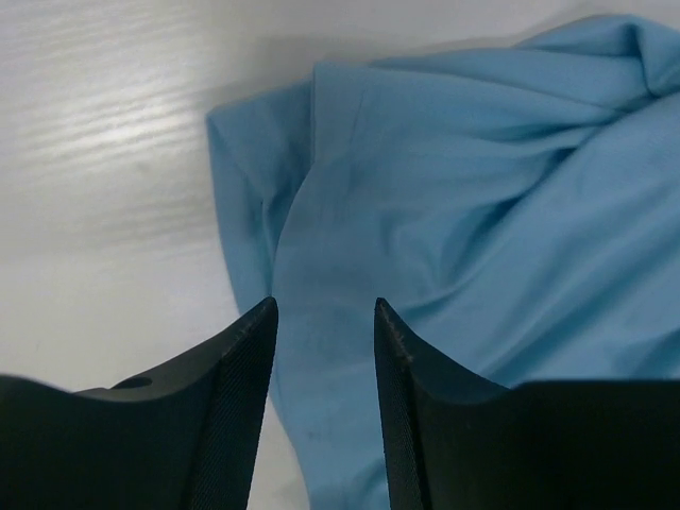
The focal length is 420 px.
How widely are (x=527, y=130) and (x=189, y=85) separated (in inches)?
5.49

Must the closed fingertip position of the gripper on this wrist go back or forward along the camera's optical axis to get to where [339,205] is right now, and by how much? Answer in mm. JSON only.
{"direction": "forward", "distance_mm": 33}

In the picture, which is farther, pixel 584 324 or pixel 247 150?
pixel 584 324

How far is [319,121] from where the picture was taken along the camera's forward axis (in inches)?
6.49

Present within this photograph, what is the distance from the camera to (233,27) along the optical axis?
14.8cm

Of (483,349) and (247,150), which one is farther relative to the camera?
(483,349)

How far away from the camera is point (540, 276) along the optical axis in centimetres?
21.6

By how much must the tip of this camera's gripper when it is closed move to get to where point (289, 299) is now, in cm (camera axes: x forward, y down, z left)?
(4.8, 0.2, 1.8)

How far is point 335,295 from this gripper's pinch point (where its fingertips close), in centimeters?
5.3

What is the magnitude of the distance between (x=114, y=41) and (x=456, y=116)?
0.430ft

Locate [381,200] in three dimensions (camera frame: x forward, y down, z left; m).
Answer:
(0.185, -0.026, -0.019)

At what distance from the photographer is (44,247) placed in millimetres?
168

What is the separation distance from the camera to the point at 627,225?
0.20 metres

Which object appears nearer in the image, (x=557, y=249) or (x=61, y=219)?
(x=61, y=219)

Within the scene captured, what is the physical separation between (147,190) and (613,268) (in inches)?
8.88

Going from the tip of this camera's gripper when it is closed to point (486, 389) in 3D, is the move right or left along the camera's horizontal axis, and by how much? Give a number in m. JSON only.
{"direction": "right", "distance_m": 0.032}

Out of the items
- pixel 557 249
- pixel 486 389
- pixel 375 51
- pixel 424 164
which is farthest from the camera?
pixel 557 249

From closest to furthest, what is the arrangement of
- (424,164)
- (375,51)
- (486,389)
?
(486,389), (375,51), (424,164)

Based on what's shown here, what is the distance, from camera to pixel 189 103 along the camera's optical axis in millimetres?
156

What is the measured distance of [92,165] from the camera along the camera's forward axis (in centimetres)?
15.8

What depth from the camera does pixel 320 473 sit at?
253 mm

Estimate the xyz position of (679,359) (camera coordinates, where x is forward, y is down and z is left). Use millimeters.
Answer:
(245, 60, -201)

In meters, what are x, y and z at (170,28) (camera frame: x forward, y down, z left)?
(0.145, -0.081, 0.059)

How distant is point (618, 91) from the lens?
0.587ft

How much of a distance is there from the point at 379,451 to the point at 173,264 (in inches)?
6.58

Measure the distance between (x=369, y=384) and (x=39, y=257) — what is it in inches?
6.56

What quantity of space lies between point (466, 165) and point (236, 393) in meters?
0.14
